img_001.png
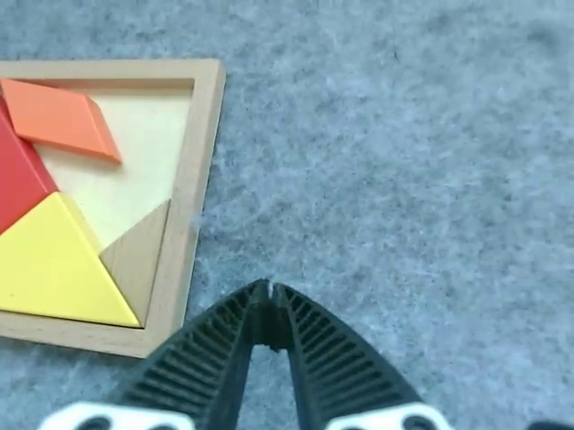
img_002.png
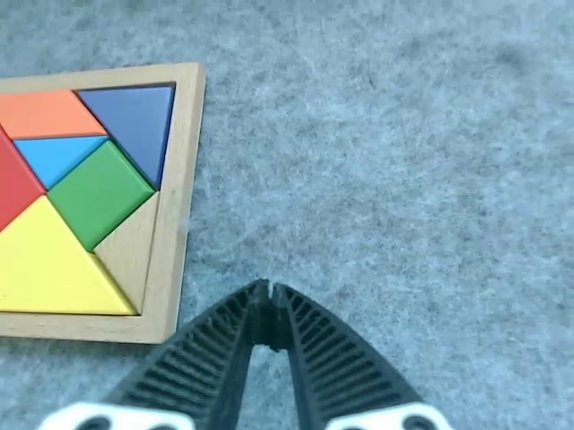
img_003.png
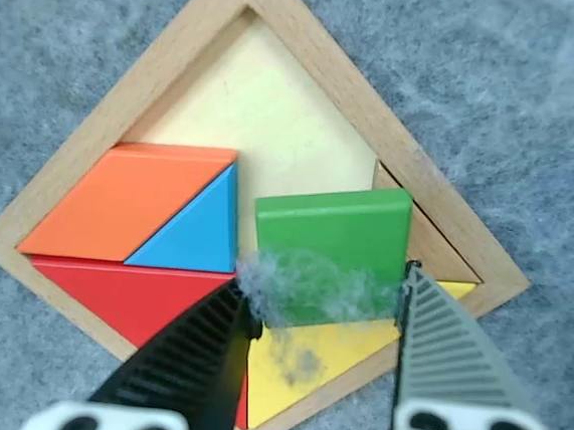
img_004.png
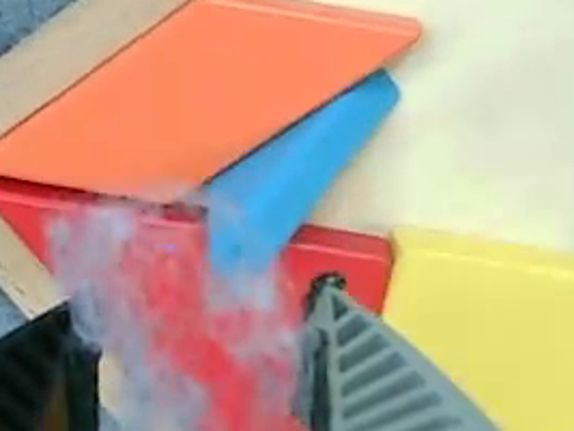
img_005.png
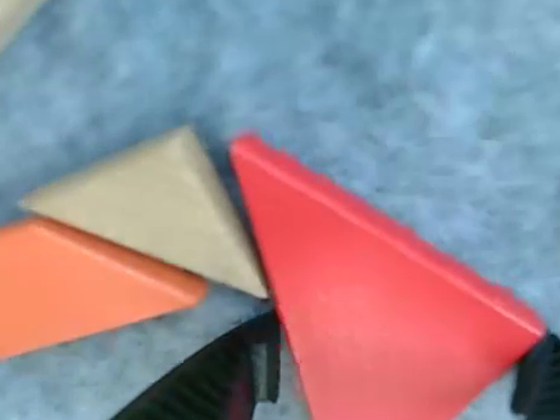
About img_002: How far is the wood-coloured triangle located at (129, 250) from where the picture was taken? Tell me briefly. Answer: It's 157 mm away.
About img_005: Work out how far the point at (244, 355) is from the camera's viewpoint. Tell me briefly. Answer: Roughly 104 mm from the viewpoint.
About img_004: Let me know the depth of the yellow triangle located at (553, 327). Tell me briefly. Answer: Depth: 170 mm.
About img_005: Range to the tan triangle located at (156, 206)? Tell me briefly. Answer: Estimated at 98 mm.
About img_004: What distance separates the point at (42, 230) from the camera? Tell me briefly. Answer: About 157 mm.
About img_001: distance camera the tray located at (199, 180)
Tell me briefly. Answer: Looks like 157 mm.
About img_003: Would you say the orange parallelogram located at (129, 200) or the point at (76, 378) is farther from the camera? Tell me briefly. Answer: Probably the point at (76, 378).
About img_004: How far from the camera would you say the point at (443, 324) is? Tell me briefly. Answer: Estimated at 168 mm.
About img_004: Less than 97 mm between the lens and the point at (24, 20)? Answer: No.
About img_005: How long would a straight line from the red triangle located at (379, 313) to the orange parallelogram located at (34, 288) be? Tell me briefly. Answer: Just about 67 mm.
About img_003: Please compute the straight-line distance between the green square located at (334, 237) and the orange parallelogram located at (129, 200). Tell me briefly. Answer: About 62 mm apart.
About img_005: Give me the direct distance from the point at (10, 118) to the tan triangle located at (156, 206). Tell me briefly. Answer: 32 mm or so.
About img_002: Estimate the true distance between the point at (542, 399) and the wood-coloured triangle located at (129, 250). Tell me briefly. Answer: Best guess: 152 mm.
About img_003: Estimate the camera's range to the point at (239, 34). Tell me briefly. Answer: Approximately 114 mm.
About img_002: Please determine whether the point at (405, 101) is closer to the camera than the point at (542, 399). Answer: No.
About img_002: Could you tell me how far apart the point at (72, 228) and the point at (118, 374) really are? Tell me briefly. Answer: Roughly 60 mm.
